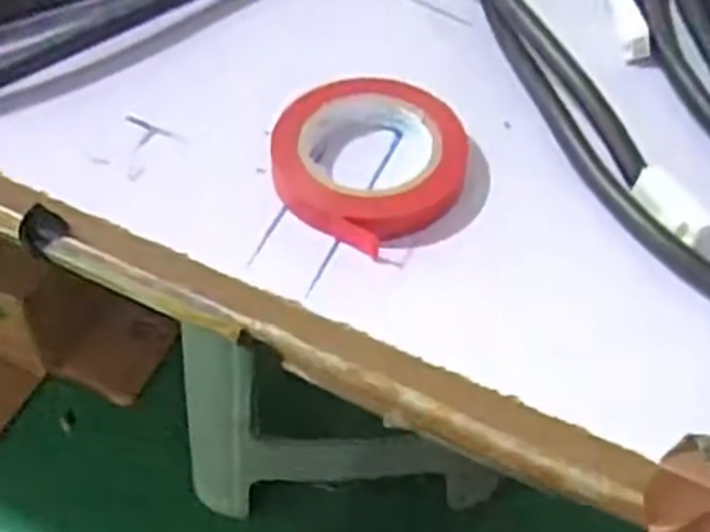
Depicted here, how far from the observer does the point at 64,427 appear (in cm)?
112.6

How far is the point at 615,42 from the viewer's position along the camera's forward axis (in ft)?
1.068

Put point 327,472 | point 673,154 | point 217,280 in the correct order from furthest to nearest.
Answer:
1. point 327,472
2. point 673,154
3. point 217,280

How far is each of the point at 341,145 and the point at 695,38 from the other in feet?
0.427

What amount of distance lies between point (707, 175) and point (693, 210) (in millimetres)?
37

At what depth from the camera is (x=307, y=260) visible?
0.875ft

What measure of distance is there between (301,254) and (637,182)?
0.105 meters

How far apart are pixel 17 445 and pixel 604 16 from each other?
979mm

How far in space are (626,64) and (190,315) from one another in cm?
17.4

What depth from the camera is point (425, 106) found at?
0.967 ft

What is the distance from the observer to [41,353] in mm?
1143

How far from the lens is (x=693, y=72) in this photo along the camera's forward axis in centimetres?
30.9

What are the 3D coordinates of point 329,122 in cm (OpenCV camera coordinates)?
(-0.8, -4.5, 28.9)

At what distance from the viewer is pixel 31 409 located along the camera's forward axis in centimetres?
113.4

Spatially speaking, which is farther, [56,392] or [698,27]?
[56,392]

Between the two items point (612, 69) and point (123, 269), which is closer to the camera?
point (123, 269)

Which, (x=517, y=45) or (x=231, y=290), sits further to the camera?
(x=517, y=45)

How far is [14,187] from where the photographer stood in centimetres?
28.7

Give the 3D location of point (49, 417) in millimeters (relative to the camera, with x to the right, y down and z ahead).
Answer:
(-374, 186, 1129)

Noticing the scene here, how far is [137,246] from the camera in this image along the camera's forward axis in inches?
10.92

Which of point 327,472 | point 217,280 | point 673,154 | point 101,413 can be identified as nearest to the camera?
point 217,280

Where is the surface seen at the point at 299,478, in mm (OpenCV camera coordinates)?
(-59, 225, 975)

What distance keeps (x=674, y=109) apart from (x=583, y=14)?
0.051 meters
